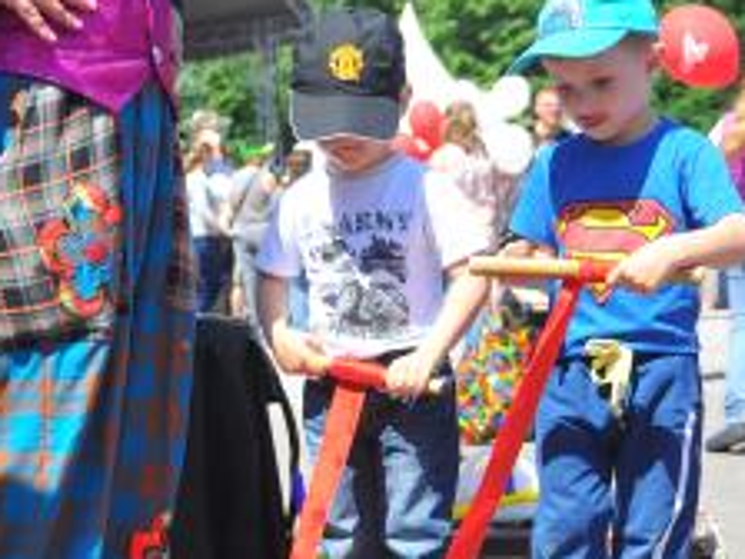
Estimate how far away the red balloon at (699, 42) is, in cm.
509.0
